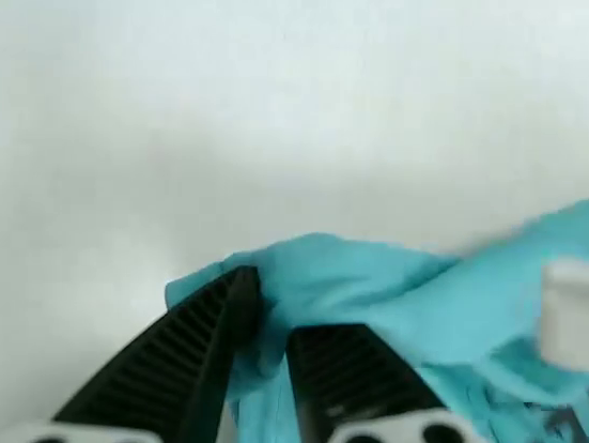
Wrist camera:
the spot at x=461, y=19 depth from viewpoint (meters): 0.295
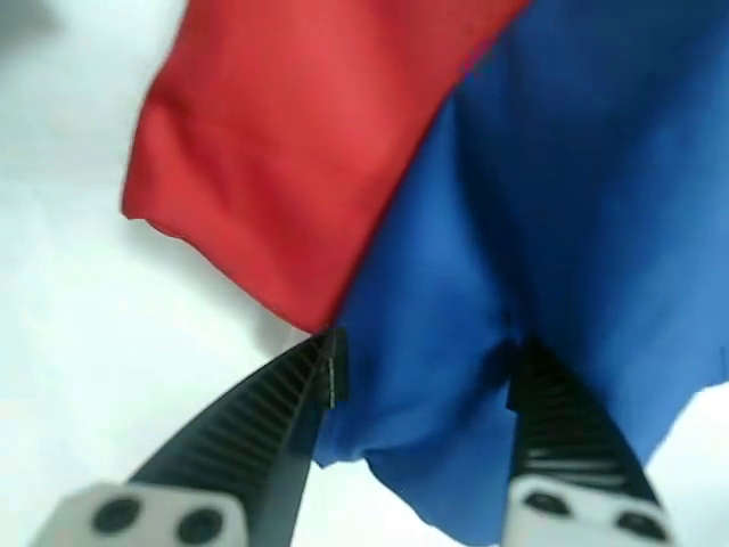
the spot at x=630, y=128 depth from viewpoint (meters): 0.103
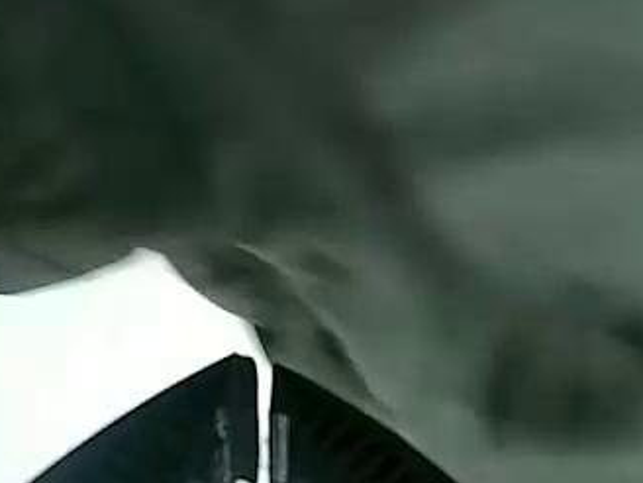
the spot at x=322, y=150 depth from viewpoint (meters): 0.161
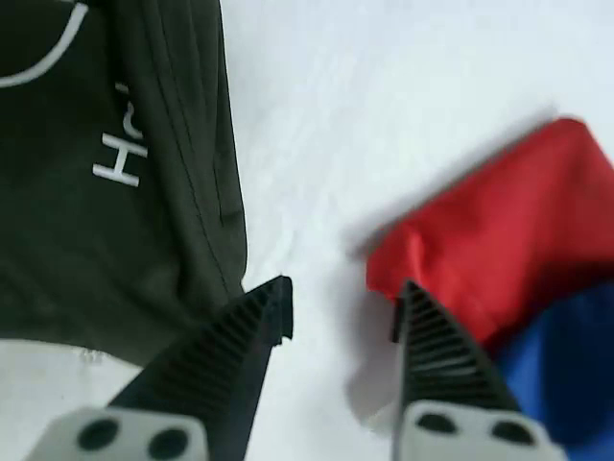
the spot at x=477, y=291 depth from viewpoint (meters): 0.210
